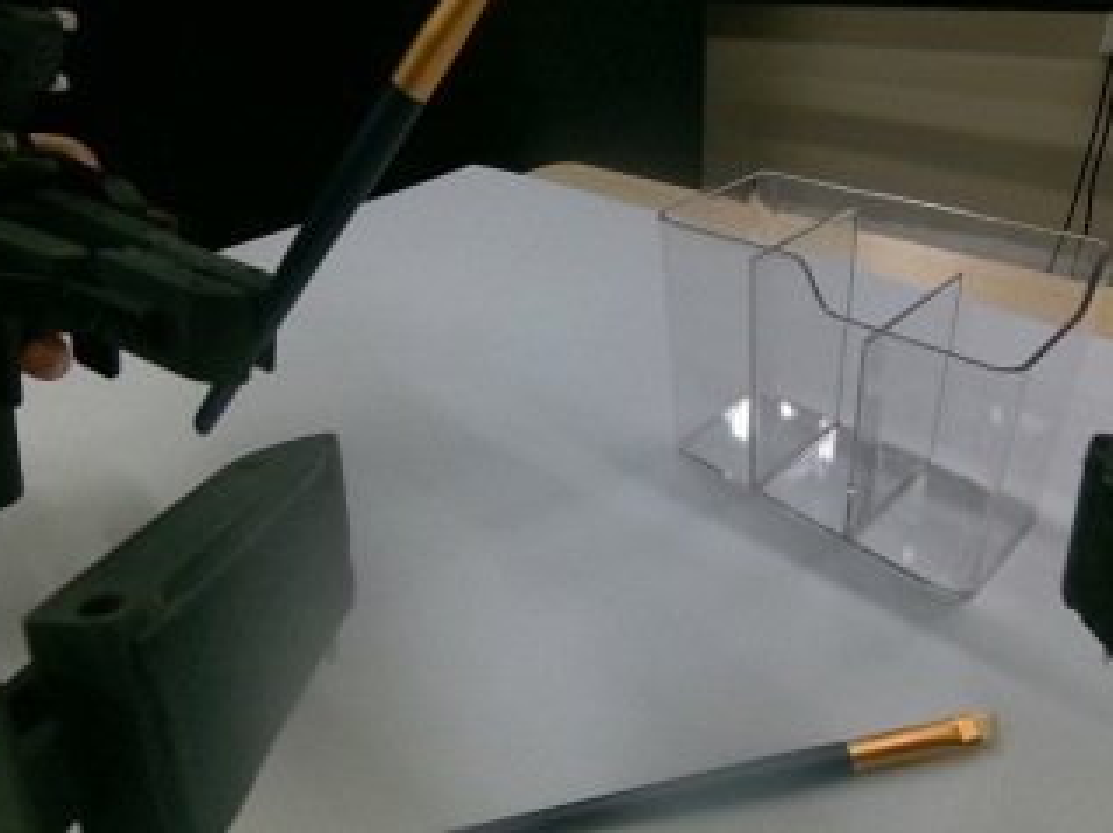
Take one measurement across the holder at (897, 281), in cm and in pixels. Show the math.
Actual span ~ 11.6 cm
Edges: (824, 528), (893, 196)
Span in the image = sqrt((893 - 824)**2 + (528 - 196)**2) = 339 px
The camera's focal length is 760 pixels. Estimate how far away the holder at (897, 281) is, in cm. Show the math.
Depth = focal length * actual span / span in the image = 760 * 11.6 / 339 = 26.0 cm
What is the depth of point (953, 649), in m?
0.224
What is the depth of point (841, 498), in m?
0.254
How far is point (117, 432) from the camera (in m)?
0.361
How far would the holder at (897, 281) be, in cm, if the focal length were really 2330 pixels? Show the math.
Depth = focal length * actual span / span in the image = 2330 * 11.6 / 339 = 79.7 cm
